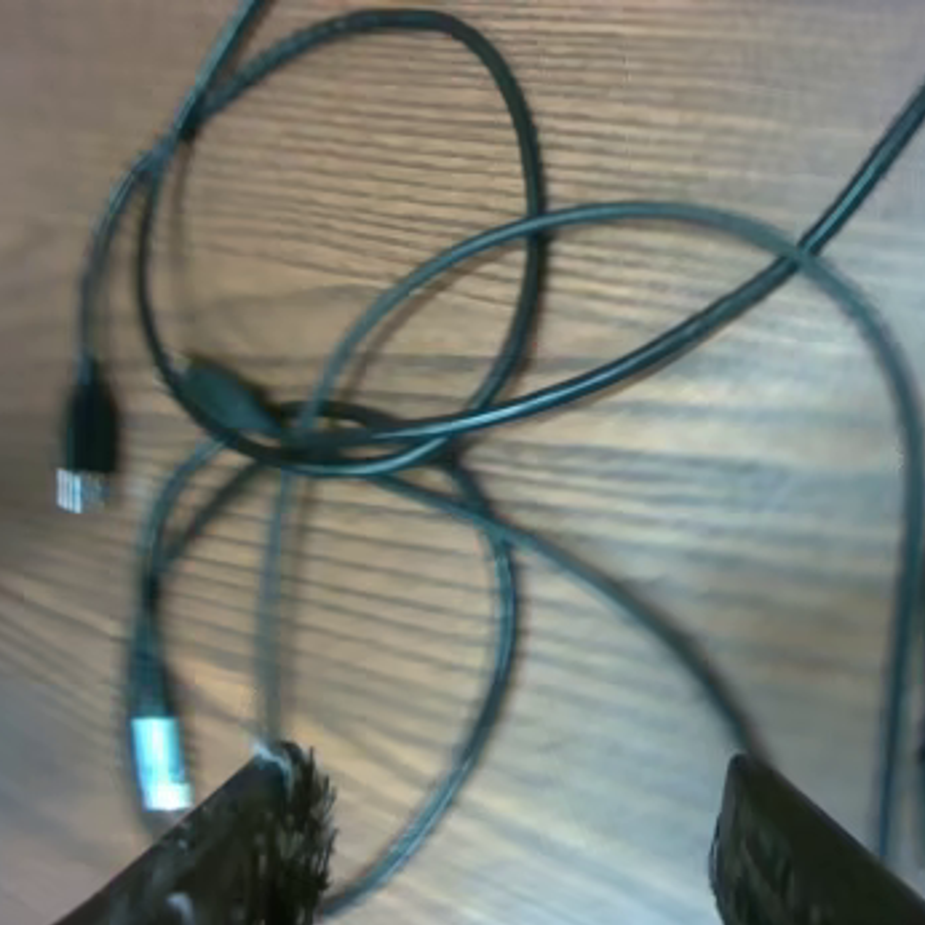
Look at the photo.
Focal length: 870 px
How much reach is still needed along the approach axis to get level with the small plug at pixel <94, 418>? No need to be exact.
around 19 cm
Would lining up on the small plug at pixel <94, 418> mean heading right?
no
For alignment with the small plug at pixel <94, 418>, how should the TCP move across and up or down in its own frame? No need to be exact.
14 cm to the left, 3 cm down
